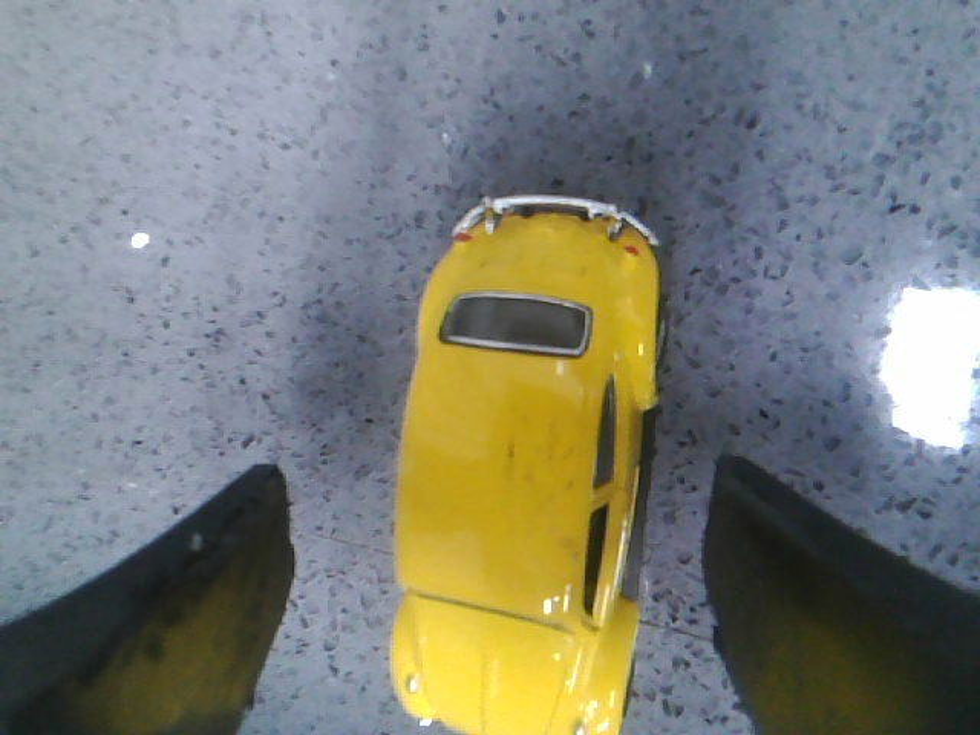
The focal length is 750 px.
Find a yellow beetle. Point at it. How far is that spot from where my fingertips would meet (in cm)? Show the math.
Where the fingertips would meet: pixel (488, 551), depth ≈ 11.6 cm
Yellow beetle: pixel (532, 394), depth ≈ 12.2 cm
Ahead = object depth - fingertip depth = 12.2 - 11.6 = 0.6 cm
Right of the fingertips ≈ 0.7 cm
Down from the fingertips ≈ -2.4 cm
Total distance = √(ahead² + right² + down²) = √(0.6² + 0.7² + (-2.4)²) = 2.6 cm
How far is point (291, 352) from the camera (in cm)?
17.6
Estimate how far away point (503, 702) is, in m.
0.133
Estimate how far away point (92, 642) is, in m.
0.065
